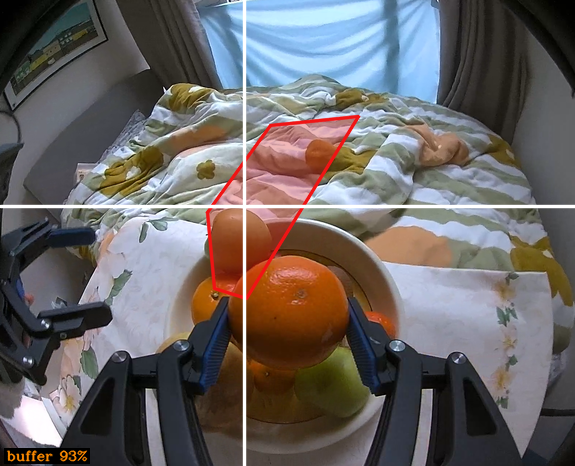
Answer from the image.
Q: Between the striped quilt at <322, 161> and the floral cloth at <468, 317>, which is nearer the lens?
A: The floral cloth.
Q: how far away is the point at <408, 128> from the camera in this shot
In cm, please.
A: 55.3 centimetres.
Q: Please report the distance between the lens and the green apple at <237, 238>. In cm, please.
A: 16.5 centimetres.
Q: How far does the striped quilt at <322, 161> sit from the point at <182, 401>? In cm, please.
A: 55.5 centimetres.
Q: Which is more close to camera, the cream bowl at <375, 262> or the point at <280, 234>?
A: The cream bowl at <375, 262>.
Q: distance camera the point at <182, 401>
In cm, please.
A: 4.7 centimetres.
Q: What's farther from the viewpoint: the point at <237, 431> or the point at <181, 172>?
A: The point at <181, 172>.
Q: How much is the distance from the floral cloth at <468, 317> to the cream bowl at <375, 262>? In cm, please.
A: 12.0 centimetres.
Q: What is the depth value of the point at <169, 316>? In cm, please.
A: 17.1 centimetres.
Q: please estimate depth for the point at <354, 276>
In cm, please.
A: 18.9 centimetres.
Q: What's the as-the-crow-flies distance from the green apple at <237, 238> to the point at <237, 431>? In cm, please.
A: 15.1 centimetres.
